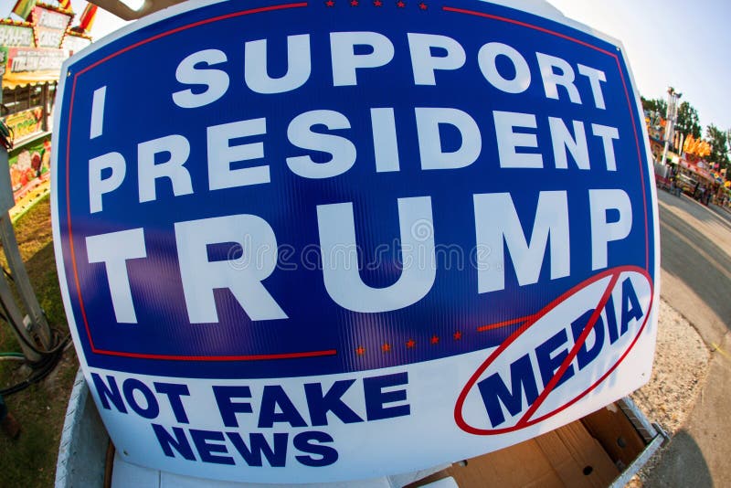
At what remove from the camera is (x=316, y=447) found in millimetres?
2320

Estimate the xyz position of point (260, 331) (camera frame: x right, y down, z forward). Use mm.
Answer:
(-595, 496, 2088)

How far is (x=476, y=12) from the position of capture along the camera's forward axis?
2514 millimetres

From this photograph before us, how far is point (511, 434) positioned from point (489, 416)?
261 millimetres

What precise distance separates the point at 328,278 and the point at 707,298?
10.5 m

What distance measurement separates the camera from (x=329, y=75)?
2.22m

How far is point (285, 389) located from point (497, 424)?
1422 millimetres

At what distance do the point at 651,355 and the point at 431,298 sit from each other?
2.18 metres

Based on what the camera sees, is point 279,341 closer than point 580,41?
Yes

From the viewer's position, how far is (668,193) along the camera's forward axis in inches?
754

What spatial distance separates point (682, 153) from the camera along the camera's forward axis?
29.5 m

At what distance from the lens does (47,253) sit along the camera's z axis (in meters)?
7.72

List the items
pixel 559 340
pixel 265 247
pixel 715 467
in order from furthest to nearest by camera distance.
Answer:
pixel 715 467
pixel 559 340
pixel 265 247

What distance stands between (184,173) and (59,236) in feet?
3.51

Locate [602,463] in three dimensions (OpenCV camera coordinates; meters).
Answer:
(2.18, 2.02, 3.38)

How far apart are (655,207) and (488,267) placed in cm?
177

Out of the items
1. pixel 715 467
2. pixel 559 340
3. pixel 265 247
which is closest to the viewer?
pixel 265 247

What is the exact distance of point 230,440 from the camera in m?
2.33

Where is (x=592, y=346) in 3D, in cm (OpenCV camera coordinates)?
(160, 72, 259)

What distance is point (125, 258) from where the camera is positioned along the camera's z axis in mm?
2223

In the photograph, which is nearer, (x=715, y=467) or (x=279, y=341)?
(x=279, y=341)

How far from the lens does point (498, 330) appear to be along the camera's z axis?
88.5 inches

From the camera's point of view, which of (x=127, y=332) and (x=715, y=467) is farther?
(x=715, y=467)
